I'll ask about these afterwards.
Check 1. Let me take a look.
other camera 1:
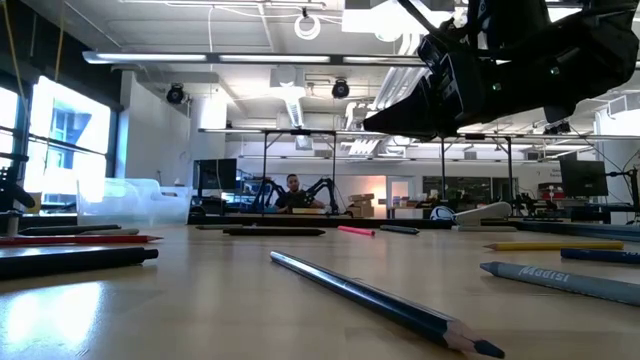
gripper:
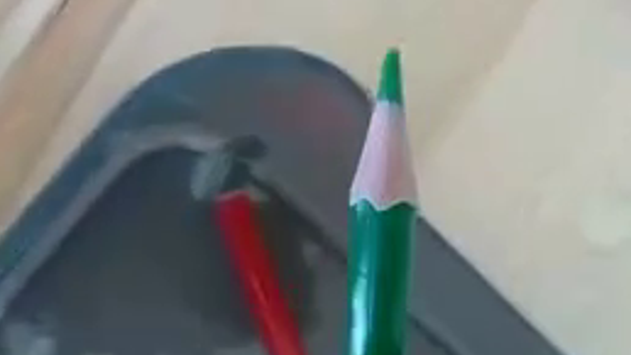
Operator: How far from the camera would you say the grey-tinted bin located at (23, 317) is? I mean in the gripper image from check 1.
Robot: 16.4 cm
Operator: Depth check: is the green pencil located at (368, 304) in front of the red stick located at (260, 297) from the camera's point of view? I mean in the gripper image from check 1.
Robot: Yes
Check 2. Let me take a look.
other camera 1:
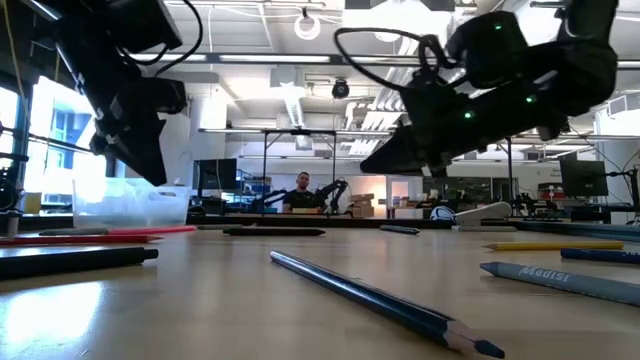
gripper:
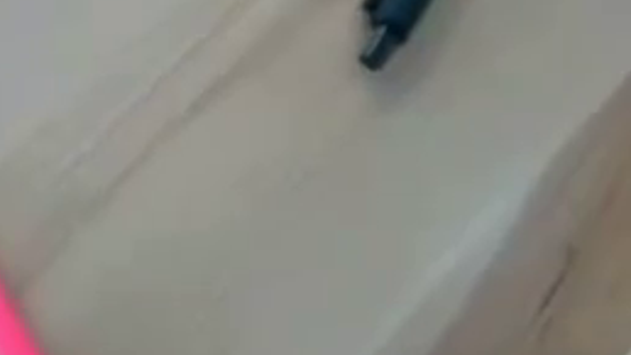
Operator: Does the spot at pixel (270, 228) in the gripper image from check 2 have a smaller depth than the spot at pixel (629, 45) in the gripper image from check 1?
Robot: Yes
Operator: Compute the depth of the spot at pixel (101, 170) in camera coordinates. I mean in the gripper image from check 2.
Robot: 17.2 cm
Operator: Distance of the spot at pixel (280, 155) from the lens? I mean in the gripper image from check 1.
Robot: 17.9 cm
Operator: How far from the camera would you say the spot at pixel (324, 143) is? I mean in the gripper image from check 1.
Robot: 18.2 cm
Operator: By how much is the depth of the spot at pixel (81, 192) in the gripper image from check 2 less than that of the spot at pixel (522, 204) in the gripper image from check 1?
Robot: 2.9 cm
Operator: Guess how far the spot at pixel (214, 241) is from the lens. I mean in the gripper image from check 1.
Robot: 17.6 cm
